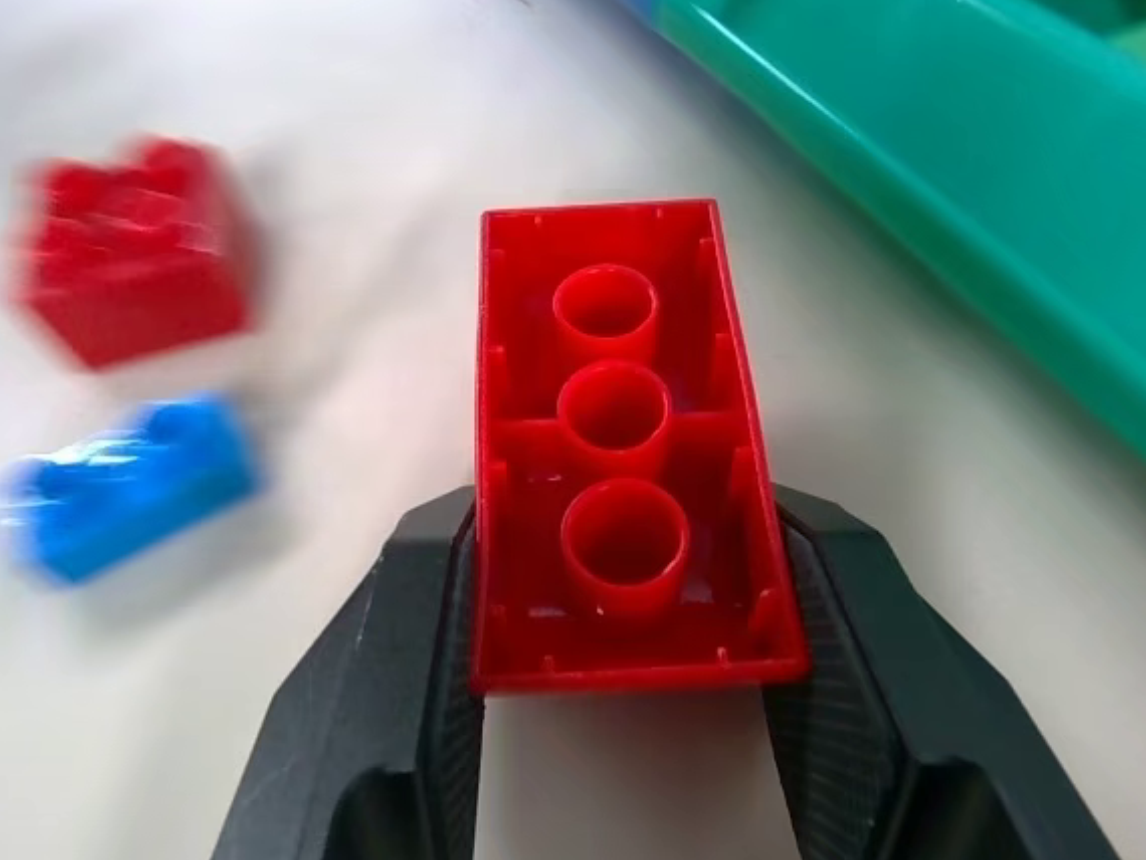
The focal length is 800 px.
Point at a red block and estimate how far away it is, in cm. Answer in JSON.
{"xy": [584, 431], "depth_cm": 9.1}
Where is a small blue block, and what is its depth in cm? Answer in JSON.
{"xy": [89, 505], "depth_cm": 11.2}
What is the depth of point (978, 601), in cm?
10.1
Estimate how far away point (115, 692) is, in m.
0.107
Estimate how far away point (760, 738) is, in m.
0.088
